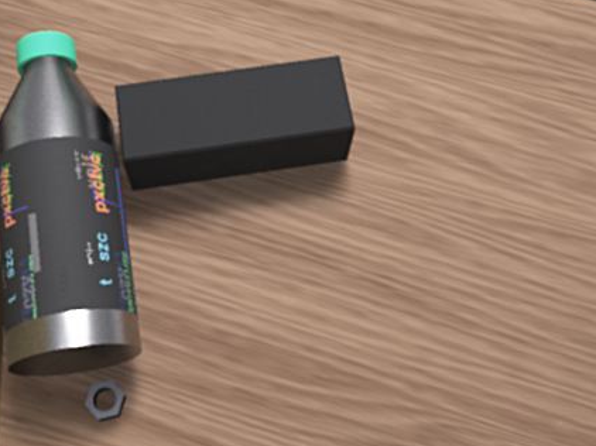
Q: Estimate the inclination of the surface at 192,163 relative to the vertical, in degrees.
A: 0
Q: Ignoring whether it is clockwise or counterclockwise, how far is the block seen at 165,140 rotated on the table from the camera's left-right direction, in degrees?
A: 10
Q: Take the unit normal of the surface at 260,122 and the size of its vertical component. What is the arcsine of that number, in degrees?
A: 90
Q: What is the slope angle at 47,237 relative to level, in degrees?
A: 5
